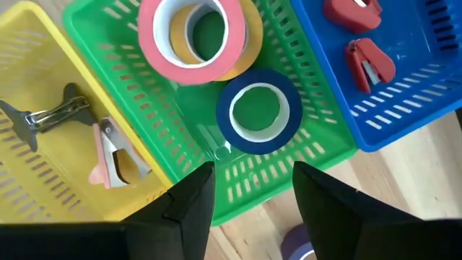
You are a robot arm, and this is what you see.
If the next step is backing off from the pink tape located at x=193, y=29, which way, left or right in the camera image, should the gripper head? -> right
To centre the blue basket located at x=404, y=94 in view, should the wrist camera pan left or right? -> right
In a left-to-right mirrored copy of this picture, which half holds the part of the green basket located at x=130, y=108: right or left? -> right
